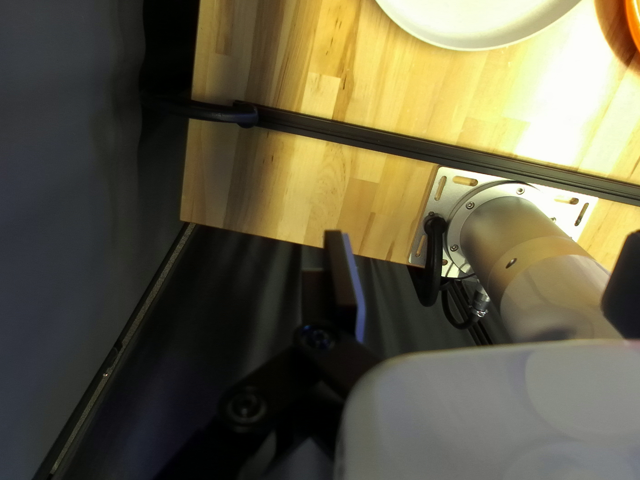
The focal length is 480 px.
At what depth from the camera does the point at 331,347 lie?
0.329 feet

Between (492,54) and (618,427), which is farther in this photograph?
(492,54)

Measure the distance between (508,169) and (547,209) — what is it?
0.203ft

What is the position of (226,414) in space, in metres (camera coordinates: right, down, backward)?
(-0.018, 0.034, -0.090)

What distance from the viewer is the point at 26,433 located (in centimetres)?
50.9

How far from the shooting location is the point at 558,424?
6.8 cm

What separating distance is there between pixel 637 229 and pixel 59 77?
64.0 cm

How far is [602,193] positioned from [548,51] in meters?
0.171

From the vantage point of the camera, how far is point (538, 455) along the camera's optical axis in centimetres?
6.4

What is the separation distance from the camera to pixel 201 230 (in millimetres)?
1062

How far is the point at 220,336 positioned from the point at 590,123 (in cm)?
61.6

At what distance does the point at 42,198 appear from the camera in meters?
0.441

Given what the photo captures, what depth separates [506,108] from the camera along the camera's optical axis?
1.706 ft

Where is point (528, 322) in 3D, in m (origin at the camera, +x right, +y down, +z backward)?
(0.170, 0.068, -0.402)

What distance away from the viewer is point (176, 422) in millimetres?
665

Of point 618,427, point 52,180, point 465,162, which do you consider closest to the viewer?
point 618,427

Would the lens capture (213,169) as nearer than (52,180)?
No

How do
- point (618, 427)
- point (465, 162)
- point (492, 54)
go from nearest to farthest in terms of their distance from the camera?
point (618, 427) < point (492, 54) < point (465, 162)

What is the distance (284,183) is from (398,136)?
13.8 cm

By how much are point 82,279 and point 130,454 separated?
0.808 feet

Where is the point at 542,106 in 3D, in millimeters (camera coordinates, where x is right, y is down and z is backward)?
(231, -140, -520)

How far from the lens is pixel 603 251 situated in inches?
23.25

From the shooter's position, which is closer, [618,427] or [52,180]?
[618,427]
